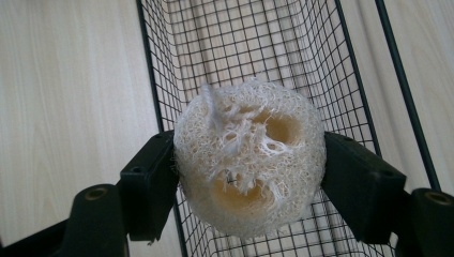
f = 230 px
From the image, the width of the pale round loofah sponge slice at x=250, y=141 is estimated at 4.9 cm.
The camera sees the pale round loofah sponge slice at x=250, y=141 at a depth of 7.3 cm.
